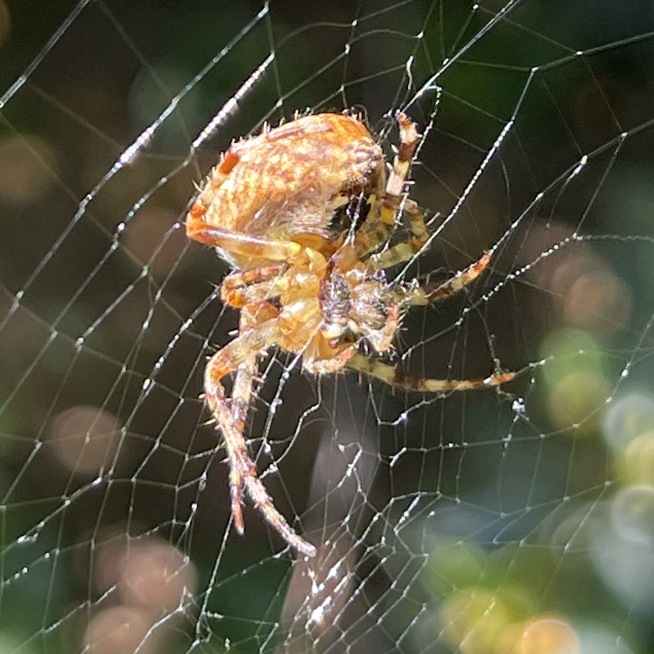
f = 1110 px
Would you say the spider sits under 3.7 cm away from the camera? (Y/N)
N
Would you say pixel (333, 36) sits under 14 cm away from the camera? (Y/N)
Y
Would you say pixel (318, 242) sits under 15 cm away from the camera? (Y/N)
Y
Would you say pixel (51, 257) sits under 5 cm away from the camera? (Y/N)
N
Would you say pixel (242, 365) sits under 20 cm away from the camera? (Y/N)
Y
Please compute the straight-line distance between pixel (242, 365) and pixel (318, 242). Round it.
1 cm
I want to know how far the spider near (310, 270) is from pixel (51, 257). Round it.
2 cm
